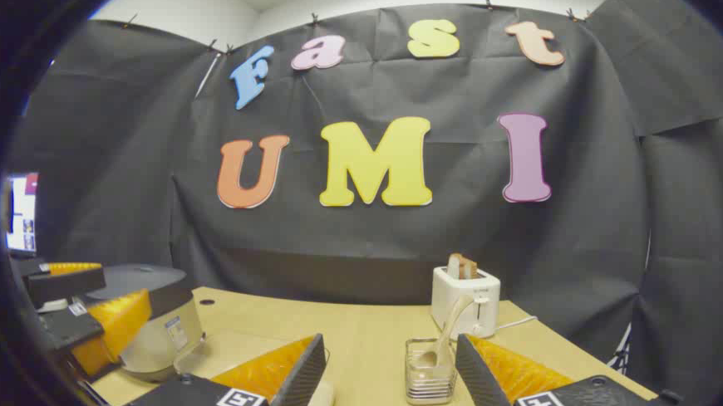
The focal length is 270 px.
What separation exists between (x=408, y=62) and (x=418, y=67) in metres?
0.04

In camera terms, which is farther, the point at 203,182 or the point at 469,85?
the point at 203,182

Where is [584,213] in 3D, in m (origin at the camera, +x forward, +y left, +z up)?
(0.633, -0.672, -0.009)

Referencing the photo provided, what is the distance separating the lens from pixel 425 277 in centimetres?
75.3

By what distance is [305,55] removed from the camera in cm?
98.0

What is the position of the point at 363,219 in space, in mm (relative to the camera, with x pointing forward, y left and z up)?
(820, -7, -55)

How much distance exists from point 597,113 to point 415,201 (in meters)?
0.75

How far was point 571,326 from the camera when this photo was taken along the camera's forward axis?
0.60 m

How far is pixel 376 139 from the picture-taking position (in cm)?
84.5

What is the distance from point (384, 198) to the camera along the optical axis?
2.666ft

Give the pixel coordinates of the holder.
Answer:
[425, 377]

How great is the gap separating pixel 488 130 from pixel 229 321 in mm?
961

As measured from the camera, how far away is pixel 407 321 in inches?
25.33

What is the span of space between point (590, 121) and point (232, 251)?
136.3 cm

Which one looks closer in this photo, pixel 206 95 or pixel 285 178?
pixel 285 178

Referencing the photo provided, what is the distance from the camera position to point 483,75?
30.32 inches

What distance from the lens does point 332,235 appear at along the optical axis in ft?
2.74
